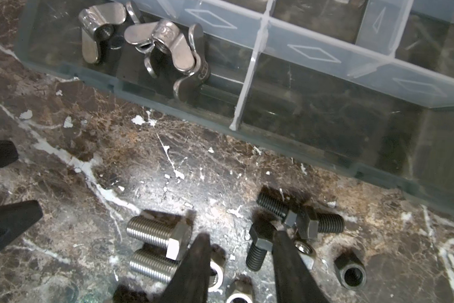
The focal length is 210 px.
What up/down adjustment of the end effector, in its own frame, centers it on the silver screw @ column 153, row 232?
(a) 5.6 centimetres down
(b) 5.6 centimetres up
a
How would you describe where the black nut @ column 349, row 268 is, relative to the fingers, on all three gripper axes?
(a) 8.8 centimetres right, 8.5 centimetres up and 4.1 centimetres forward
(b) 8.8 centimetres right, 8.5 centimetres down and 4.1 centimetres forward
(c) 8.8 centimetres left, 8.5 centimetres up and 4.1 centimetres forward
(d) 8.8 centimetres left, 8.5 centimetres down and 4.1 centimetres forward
b
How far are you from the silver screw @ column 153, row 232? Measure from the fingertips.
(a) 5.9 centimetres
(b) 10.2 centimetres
b
